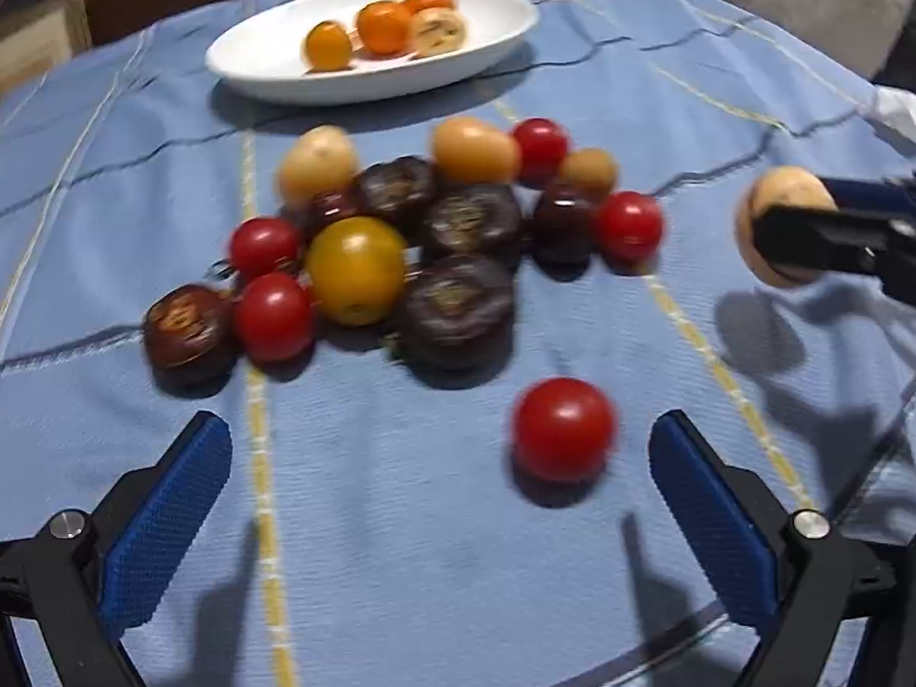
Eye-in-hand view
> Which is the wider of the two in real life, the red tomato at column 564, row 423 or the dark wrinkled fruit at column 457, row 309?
dark wrinkled fruit
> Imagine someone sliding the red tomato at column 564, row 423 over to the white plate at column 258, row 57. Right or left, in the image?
left
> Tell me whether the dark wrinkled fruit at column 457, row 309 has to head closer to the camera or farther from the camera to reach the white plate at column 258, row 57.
farther
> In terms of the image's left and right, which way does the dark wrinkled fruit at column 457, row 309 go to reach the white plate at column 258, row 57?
left
